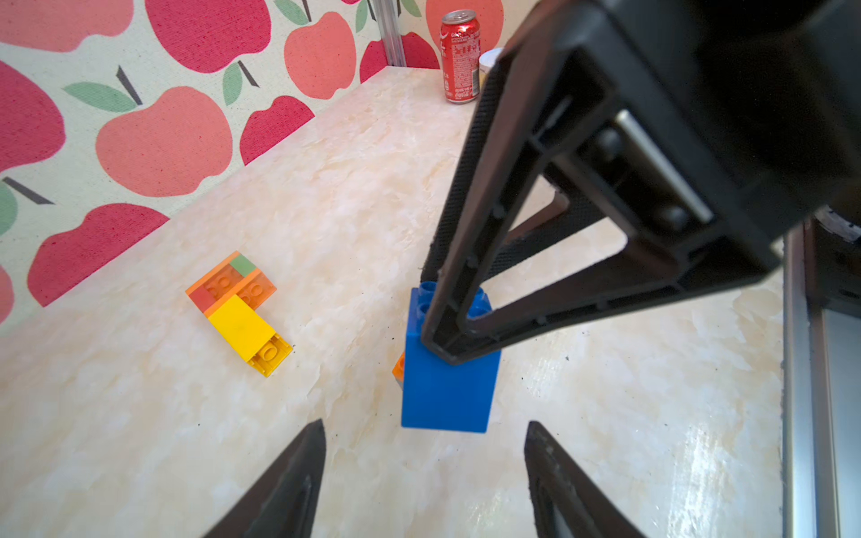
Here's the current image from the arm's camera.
lateral correction for the green brick at [243, 266]	Left
forward gap from the gripper tips along the gripper's axis to the green brick at [243, 266]	231 mm
